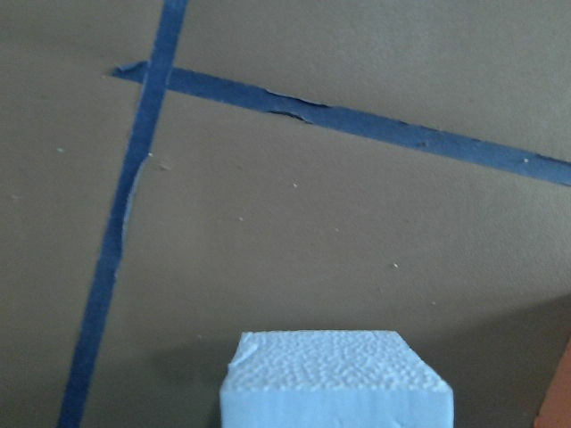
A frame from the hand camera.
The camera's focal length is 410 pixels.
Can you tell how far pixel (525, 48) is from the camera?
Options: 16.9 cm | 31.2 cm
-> 16.9 cm
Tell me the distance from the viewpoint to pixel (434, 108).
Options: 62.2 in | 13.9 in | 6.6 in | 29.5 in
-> 6.6 in
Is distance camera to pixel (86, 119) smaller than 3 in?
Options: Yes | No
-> No
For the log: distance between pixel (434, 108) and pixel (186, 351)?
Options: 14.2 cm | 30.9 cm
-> 14.2 cm
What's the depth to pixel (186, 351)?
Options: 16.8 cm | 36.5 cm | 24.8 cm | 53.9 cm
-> 16.8 cm
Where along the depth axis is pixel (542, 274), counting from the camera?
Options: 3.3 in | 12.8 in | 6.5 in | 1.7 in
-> 6.5 in
